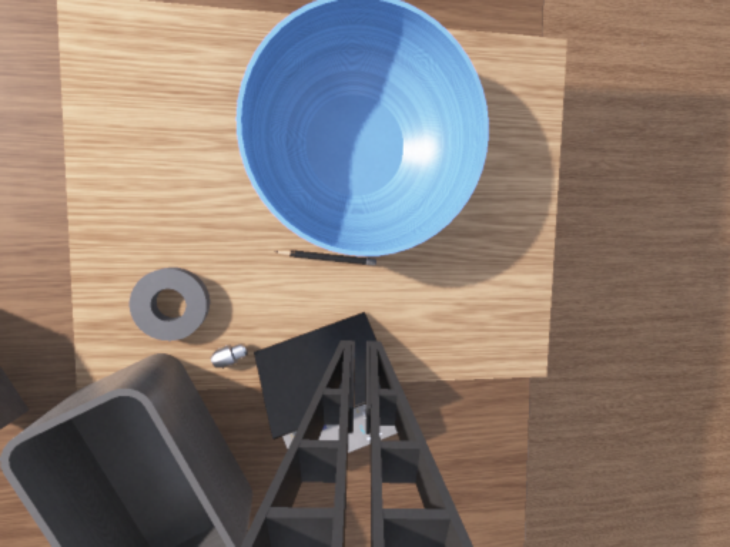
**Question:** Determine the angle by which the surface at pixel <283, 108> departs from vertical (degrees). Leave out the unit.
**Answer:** 51

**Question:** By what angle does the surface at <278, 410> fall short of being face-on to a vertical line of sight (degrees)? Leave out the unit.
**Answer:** 45

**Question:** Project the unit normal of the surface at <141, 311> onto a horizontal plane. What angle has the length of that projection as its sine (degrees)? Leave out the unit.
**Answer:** 0

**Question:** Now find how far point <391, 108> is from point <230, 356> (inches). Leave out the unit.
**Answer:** 11.7

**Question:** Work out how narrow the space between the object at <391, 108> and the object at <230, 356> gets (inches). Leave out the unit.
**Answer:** 5.2

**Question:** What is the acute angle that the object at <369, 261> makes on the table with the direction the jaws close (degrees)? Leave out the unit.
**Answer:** 6

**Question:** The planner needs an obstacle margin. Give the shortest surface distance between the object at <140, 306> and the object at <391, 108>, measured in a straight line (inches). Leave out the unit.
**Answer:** 4.2

